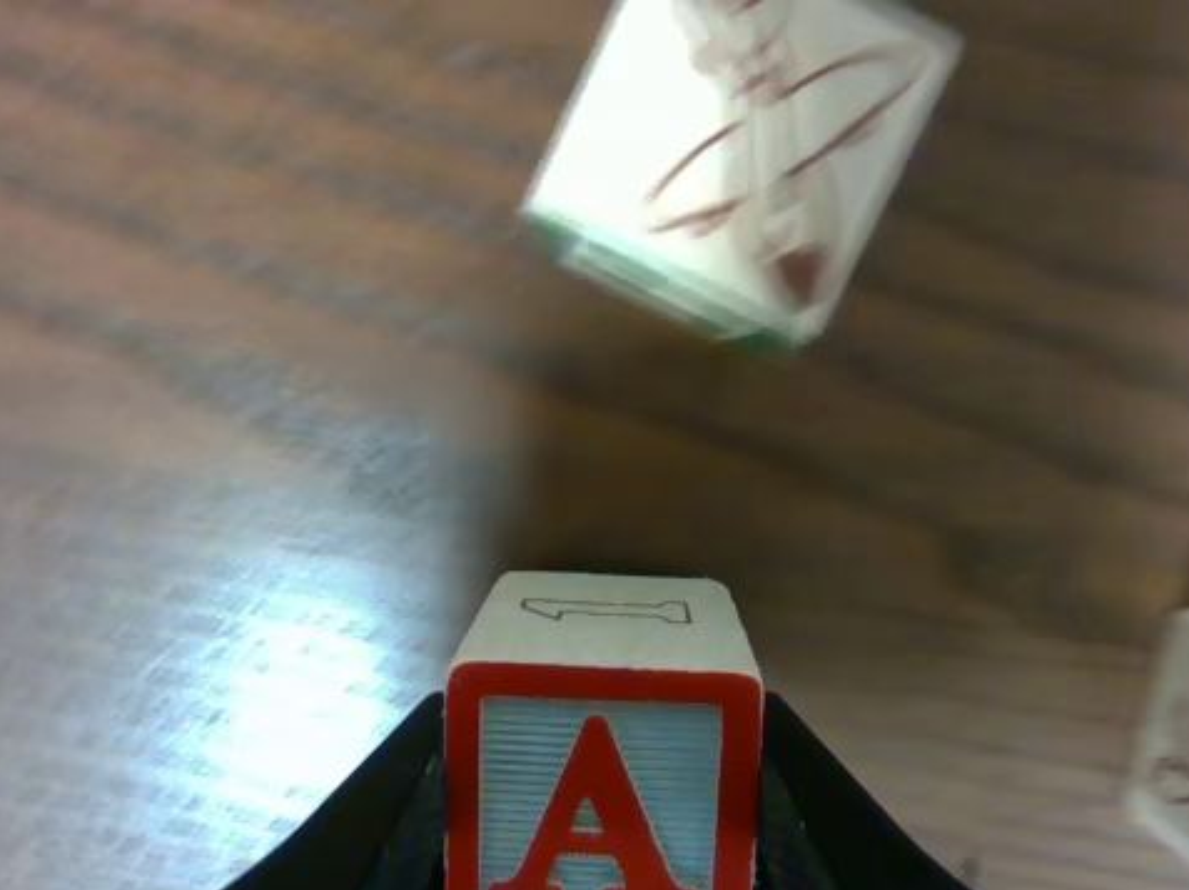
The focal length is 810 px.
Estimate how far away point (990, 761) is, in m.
0.11
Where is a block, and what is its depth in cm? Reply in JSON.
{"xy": [606, 696], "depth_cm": 7.5}
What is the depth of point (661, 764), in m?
0.07
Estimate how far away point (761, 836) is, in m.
0.08
